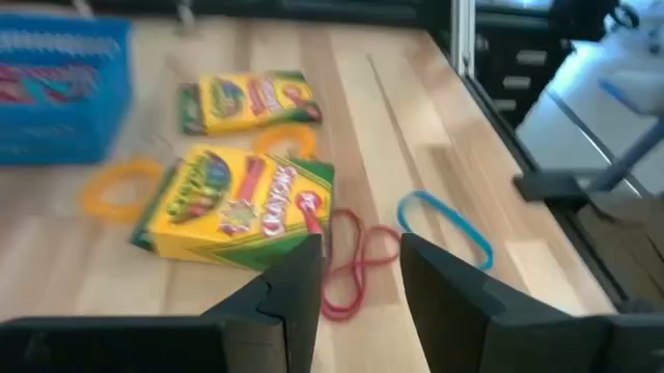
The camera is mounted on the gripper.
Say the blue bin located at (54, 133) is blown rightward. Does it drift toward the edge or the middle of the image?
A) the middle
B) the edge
A) the middle

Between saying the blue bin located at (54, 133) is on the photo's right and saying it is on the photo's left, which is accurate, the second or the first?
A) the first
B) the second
B) the second

